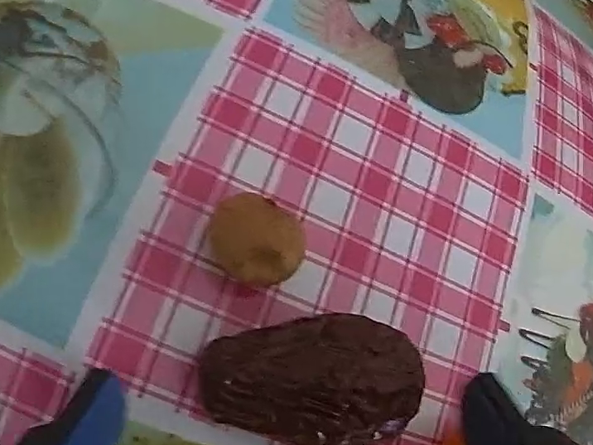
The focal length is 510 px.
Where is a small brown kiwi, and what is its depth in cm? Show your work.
Pixel: (258, 244)
Edge pixels: (212, 213), (297, 268)
Apparent span = √((297 − 212)² + (268 − 213)²) = 101 px
True span ≈ 2.6 cm
Depth = focal length × true span / apparent span = 510 × 2.6 / 101 = 13.1 cm
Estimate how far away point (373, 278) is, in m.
0.157
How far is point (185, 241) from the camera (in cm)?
14.1
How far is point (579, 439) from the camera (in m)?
0.168
